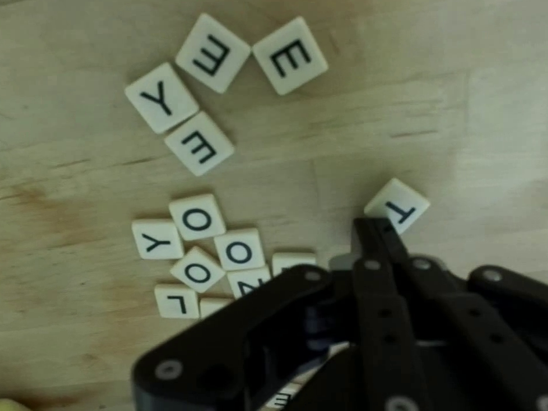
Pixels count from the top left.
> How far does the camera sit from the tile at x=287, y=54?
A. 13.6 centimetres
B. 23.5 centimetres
A
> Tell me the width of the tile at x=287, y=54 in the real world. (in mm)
19 millimetres
